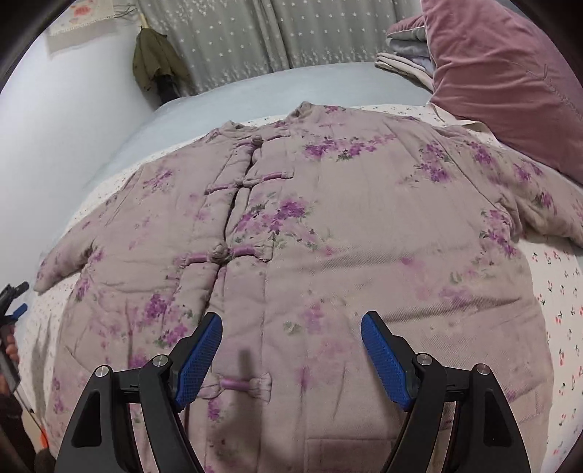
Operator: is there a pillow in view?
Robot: Yes, there's a pinkish one at the upper right.
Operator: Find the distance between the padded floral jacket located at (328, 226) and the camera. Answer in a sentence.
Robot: It's about 18.3 cm away.
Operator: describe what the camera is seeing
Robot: A mauve floral jacket is spread out on a bed in front of a black gripper with blue pads, with a pillow, folded fabric and a patterned curtain behind it.
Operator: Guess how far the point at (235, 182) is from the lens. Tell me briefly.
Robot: About 25.6 cm.
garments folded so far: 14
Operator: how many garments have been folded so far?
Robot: 14 garments have been folded so far.
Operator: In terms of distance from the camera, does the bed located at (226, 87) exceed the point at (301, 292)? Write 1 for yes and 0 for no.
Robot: 1
